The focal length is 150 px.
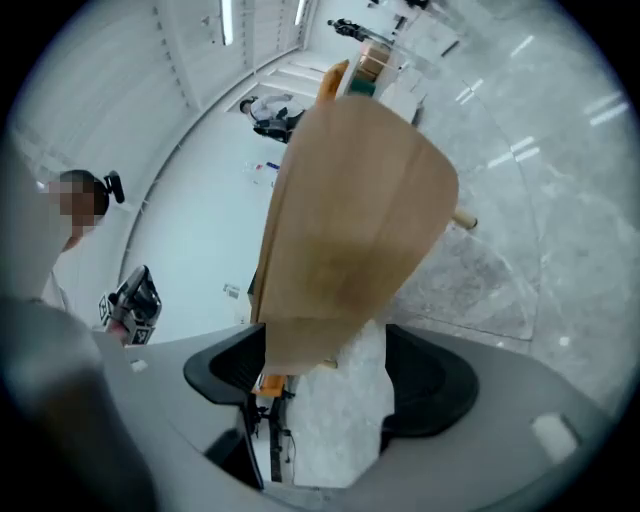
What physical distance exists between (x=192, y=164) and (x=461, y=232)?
2.879m

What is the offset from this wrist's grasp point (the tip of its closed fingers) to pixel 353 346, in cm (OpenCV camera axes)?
(15.4, 39.3, 53.1)

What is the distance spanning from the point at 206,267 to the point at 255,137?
1.999 metres

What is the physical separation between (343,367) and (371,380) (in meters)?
0.223

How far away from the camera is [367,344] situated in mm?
557

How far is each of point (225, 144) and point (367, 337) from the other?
9.278 ft

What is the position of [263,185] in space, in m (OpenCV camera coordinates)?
(-0.739, -0.836, 1.754)

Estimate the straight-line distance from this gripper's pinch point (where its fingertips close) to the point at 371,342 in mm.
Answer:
574

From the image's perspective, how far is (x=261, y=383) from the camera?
0.939 metres

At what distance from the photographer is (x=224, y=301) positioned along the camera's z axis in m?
1.545

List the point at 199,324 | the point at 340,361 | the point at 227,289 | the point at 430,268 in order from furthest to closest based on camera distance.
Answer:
the point at 199,324, the point at 340,361, the point at 227,289, the point at 430,268

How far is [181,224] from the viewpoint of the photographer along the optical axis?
151.2cm

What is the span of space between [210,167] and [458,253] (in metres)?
2.638

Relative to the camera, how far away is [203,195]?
1.619 meters

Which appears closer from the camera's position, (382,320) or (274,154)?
(382,320)

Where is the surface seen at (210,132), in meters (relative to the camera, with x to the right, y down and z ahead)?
(-1.805, -1.931, 1.733)

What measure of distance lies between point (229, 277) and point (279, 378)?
119.7 cm

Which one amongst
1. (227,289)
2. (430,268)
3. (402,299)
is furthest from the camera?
(227,289)

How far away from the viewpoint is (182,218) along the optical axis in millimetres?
1522

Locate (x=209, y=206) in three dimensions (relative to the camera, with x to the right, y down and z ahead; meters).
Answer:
(-1.431, -0.575, 1.626)

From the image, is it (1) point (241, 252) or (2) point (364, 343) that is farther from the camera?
(1) point (241, 252)

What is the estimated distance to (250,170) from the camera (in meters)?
1.594

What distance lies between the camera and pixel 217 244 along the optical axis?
1.604m

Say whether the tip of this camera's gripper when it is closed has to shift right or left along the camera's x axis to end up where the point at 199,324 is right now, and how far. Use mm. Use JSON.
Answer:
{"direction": "left", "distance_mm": 1468}

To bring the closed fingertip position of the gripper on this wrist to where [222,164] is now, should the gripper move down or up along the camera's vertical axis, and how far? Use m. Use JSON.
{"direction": "up", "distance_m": 1.273}

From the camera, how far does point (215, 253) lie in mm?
1587
